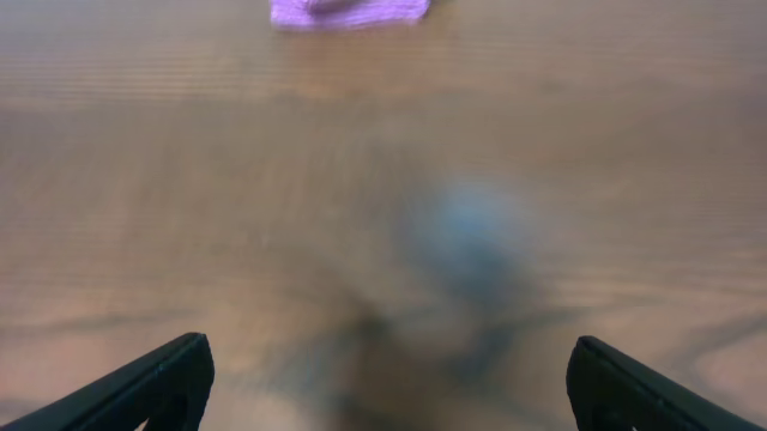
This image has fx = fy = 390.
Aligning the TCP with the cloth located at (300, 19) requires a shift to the left.
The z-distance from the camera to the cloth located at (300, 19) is 36.0 centimeters.
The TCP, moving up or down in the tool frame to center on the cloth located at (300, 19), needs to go 7.8 centimeters up.
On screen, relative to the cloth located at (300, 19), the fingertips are lower.
